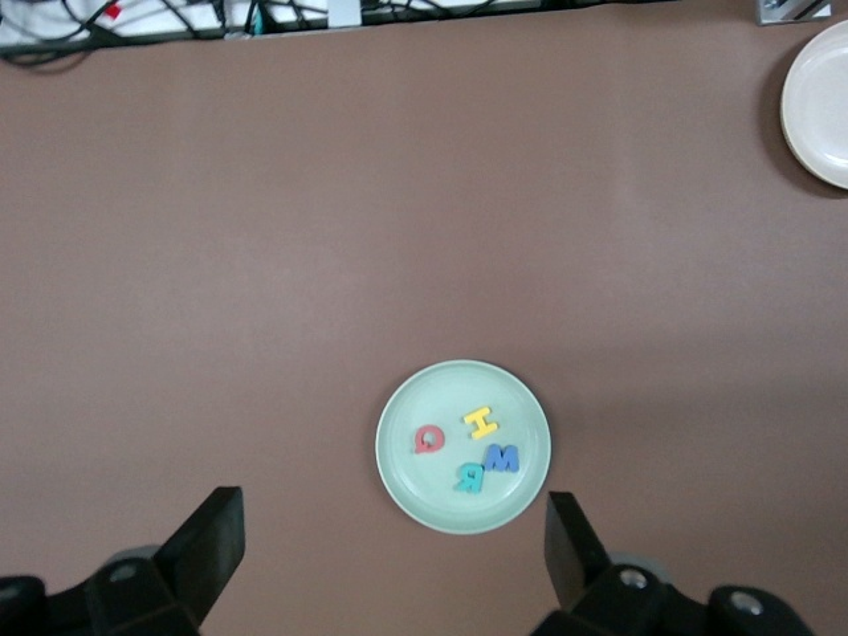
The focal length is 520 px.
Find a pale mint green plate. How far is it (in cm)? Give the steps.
Location: (448, 390)
Edges: (375, 447), (550, 447)
Size in the image = 550 - 375 = 175 px
Real size ≈ 20.0 cm
Depth = focal length · real size / size in the image = 520 · 20.0 / 175 = 59.4 cm
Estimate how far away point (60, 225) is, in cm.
61.4
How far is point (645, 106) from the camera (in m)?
0.61
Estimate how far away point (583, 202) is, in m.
0.61
